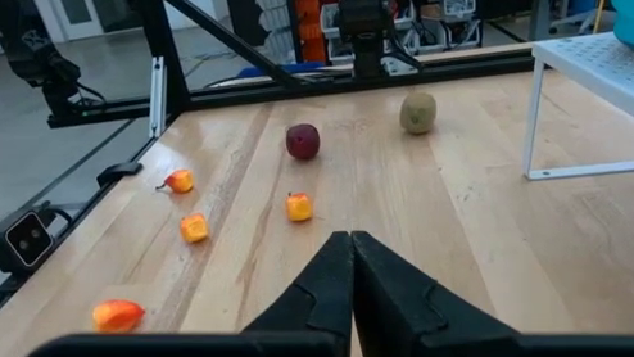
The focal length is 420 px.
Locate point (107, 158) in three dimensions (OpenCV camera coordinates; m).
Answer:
(-1.505, -0.142, 2.913)

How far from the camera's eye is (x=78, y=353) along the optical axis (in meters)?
0.034

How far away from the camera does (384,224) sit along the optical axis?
0.399 metres

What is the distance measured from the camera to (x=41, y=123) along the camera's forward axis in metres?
3.738

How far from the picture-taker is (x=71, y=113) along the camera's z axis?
799 mm

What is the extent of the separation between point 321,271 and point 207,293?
29.7cm

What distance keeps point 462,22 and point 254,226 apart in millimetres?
2205

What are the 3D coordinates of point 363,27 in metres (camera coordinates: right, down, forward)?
(0.077, -0.249, 0.681)

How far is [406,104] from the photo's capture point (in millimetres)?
549

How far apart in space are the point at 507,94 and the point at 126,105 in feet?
2.279

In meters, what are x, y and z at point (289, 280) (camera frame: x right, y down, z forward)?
(-0.024, 0.087, 0.351)

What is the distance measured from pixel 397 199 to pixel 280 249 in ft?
0.439

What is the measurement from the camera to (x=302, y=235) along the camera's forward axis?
401mm

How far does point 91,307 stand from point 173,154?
0.992ft

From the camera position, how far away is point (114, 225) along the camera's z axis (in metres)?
0.464

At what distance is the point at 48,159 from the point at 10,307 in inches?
124.16

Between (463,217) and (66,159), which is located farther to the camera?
(66,159)

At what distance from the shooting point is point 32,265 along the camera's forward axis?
1.320 ft

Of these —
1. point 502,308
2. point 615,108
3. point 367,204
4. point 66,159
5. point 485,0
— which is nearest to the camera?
point 502,308

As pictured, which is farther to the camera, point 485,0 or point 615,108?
point 485,0

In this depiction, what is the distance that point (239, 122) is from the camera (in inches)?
27.43

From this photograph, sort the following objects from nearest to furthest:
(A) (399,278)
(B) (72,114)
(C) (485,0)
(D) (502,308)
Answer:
(A) (399,278), (D) (502,308), (B) (72,114), (C) (485,0)

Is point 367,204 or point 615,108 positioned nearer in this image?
point 367,204
